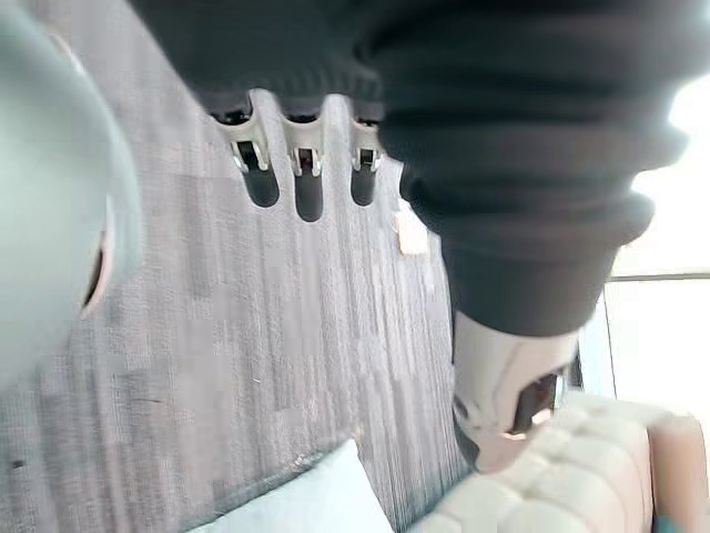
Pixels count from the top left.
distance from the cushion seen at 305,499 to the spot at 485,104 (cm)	75.3
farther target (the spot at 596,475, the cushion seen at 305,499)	spot at 596,475
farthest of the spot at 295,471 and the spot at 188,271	spot at 295,471
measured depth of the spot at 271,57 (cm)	6.7
